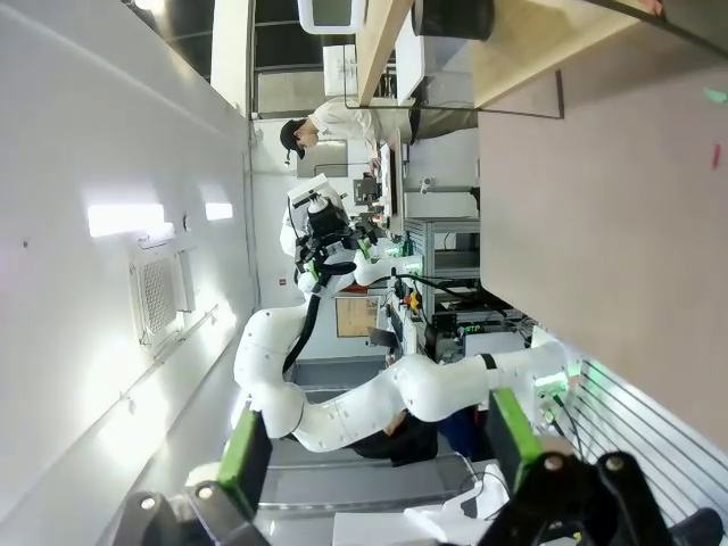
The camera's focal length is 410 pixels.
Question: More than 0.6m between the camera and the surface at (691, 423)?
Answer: no

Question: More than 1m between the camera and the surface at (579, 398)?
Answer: no

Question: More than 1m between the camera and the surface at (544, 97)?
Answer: no

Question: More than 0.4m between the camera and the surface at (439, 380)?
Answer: yes

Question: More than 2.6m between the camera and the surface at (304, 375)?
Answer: yes

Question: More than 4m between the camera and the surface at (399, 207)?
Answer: no

